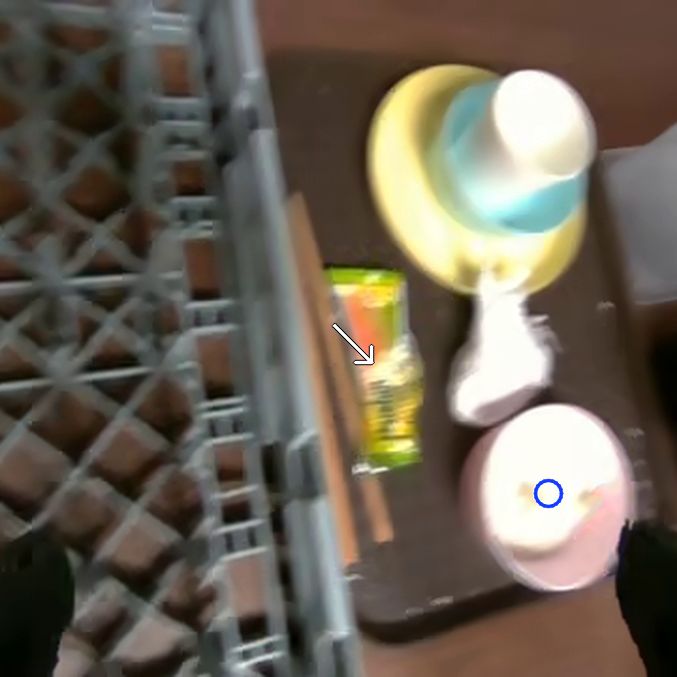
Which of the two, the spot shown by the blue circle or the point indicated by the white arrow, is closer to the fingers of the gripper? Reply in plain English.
I'd say the point indicated by the white arrow.
